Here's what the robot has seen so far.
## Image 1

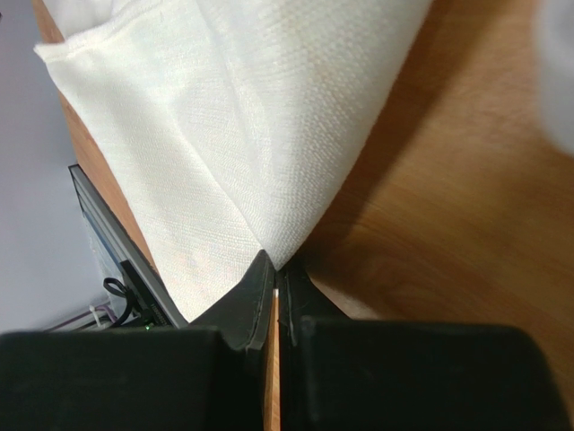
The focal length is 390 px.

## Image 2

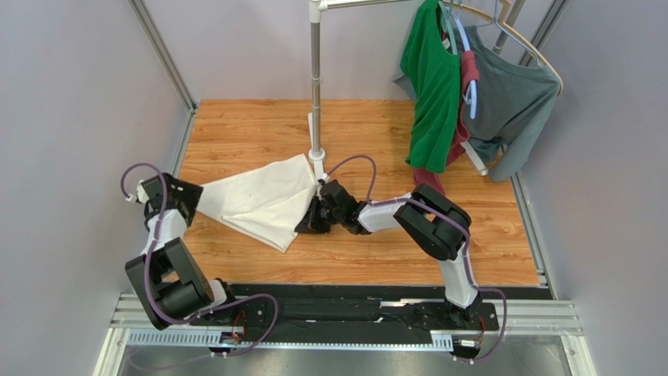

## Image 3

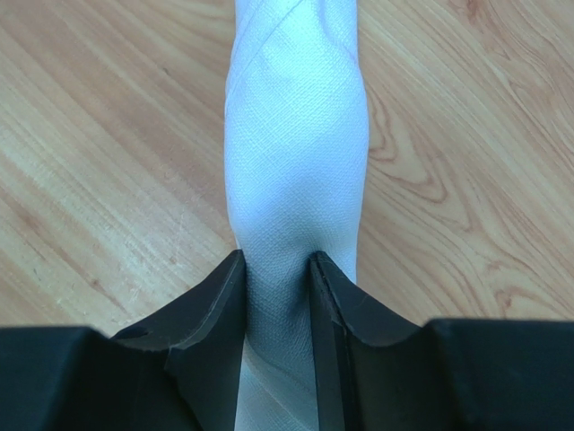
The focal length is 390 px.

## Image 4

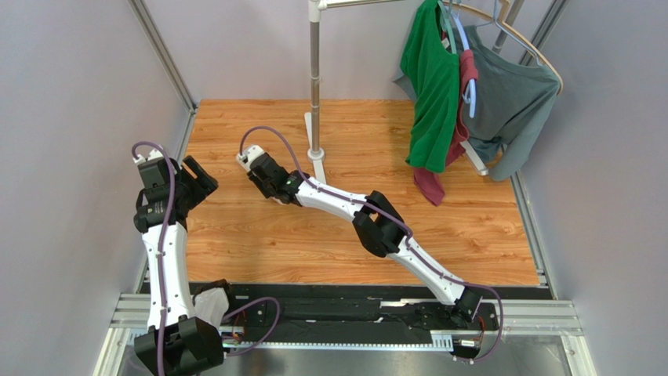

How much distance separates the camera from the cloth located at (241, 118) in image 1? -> It's about 13.3 centimeters away.
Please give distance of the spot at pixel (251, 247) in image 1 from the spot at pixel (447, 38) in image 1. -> I'd say 11.0 centimeters.
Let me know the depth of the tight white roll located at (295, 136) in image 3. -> Estimated at 12.8 centimeters.
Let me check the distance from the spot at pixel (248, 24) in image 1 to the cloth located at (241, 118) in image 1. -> 3.2 centimeters or so.
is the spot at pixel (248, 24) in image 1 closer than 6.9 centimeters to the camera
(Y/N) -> N
